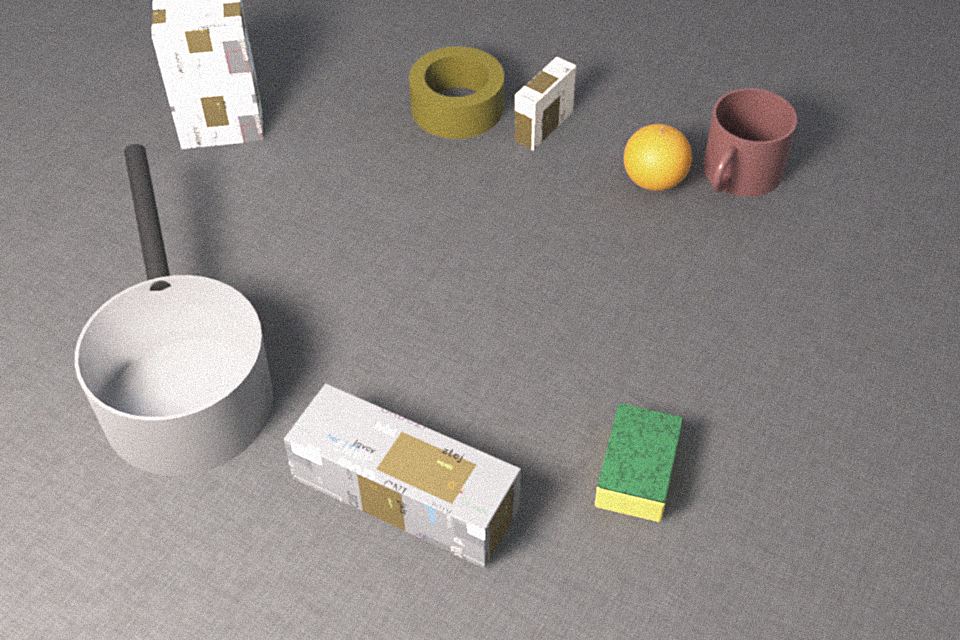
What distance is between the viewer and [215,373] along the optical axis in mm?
1210

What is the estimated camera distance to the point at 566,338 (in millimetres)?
1240

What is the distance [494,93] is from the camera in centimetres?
141.2

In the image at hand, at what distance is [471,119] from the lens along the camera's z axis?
55.68 inches

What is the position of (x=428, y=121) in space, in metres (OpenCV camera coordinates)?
(-0.061, -0.234, 1.427)

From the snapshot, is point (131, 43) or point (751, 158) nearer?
point (751, 158)

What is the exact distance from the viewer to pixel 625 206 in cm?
136.0

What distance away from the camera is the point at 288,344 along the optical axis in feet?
4.060

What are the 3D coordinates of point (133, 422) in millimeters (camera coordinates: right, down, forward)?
(-306, 90, 1070)

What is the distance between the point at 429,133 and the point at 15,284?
1.623ft

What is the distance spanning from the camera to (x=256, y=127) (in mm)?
1417

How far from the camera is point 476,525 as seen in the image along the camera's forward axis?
102.5 cm

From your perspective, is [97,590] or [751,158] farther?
[751,158]

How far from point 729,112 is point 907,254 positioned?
25.3 centimetres

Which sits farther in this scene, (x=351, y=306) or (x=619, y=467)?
(x=351, y=306)

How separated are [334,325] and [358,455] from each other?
0.720 ft

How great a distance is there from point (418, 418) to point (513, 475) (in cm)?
15.6

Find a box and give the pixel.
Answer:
(404, 474)
